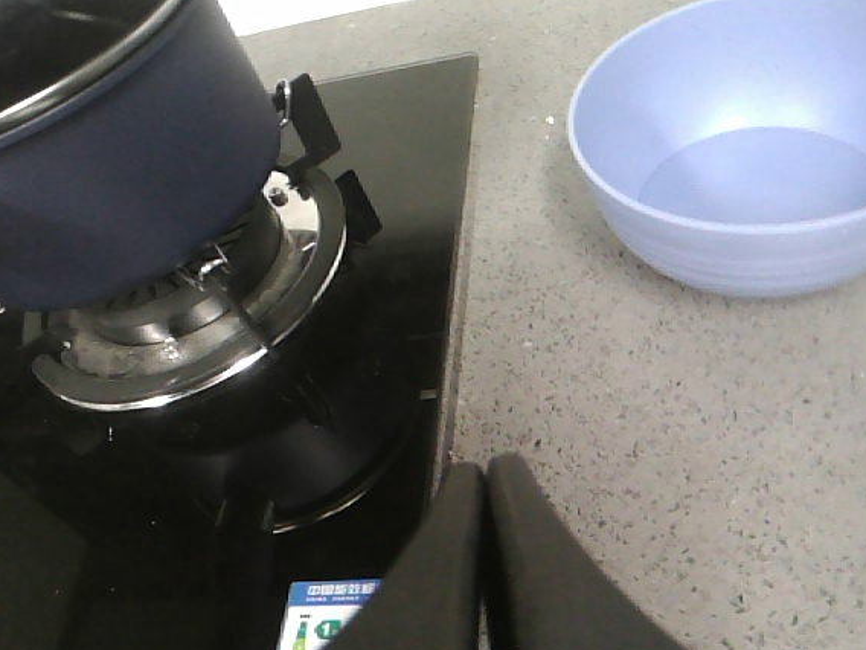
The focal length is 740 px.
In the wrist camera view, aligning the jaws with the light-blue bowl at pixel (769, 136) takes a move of 14 cm to the right and 2 cm up.
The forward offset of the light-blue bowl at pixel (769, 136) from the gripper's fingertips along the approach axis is 26 cm.
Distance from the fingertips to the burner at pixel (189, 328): 29 cm.
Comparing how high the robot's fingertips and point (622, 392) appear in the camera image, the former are lower.
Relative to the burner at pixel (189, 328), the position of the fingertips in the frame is lower.
